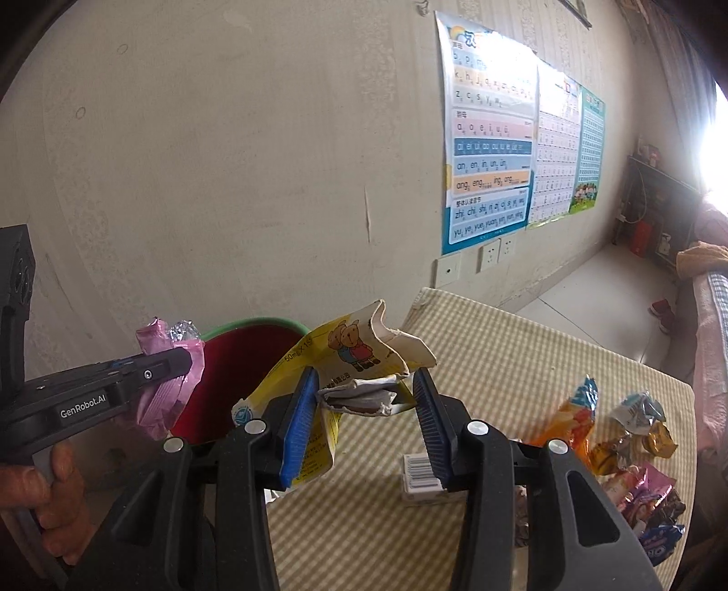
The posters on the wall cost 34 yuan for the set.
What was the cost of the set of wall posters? 34 yuan
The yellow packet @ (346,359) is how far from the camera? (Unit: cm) 11.7 centimeters
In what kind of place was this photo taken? A room in a home
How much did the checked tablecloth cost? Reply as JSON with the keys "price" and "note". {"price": null, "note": "The photo can't show what the tablecloth cost."}
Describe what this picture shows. Two black grippers hold crumpled wrappers, one yellow and one pink, near a bin and a checked table with more wrappers on it, in a room with learning posters on the wall.
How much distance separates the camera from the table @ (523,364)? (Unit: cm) 32.6 centimeters
